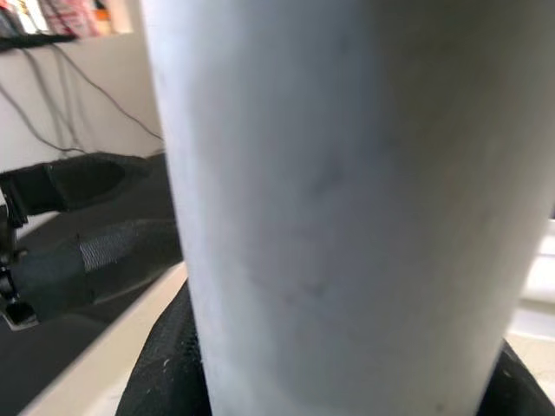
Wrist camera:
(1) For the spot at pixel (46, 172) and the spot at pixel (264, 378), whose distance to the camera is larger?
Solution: spot at pixel (46, 172)
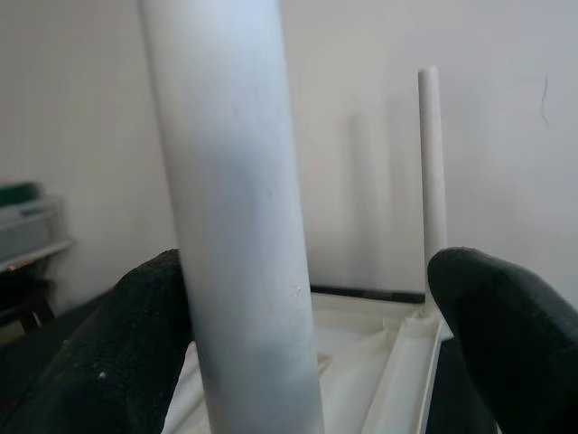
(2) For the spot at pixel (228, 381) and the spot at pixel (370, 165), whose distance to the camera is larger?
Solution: spot at pixel (370, 165)
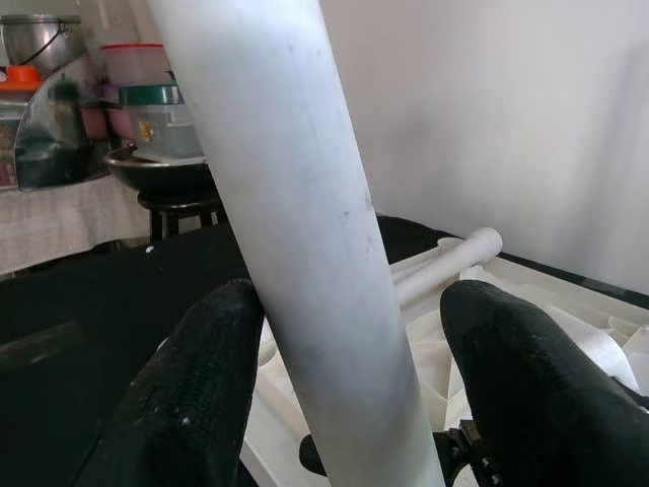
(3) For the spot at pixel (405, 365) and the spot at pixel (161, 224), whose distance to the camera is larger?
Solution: spot at pixel (161, 224)
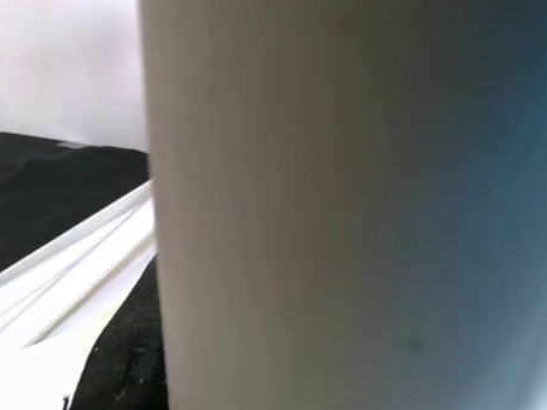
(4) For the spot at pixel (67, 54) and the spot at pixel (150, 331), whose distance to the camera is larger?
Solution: spot at pixel (67, 54)
